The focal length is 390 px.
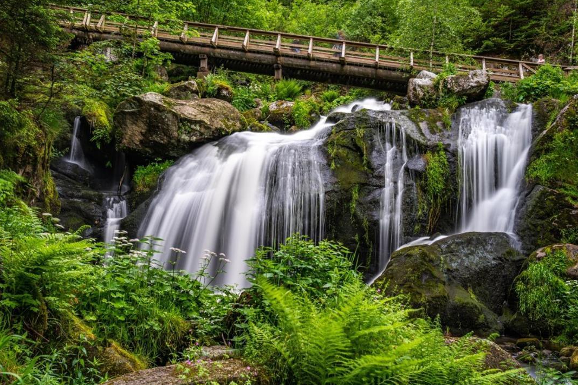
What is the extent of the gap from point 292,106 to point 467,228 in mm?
8459

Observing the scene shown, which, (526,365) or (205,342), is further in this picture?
(526,365)

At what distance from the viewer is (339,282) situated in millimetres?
4662

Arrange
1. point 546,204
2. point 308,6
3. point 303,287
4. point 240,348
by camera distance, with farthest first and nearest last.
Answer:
point 308,6
point 546,204
point 303,287
point 240,348

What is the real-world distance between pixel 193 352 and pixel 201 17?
84.3 feet

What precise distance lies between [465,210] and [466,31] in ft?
54.5

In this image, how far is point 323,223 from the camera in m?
9.73

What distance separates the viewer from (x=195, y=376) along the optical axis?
8.06ft

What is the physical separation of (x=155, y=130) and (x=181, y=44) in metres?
8.36

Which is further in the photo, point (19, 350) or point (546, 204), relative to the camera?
point (546, 204)

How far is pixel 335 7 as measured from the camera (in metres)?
32.0

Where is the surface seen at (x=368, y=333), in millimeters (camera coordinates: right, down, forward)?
(507, 901, 2523)

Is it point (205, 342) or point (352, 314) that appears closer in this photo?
point (352, 314)

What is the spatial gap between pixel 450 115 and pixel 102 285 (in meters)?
10.7

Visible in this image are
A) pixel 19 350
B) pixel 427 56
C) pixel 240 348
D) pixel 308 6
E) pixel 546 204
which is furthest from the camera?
pixel 308 6

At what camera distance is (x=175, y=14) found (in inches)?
544

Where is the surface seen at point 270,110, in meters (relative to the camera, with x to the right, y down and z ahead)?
(-0.74, -3.29, 15.79)

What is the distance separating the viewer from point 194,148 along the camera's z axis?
12.5 m

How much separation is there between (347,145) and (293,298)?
26.8ft

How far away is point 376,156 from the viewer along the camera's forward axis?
33.8ft

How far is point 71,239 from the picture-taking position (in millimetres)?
3372

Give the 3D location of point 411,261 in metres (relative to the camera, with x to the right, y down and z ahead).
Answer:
(2.27, 1.27, 7.28)

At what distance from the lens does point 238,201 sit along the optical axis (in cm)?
1047
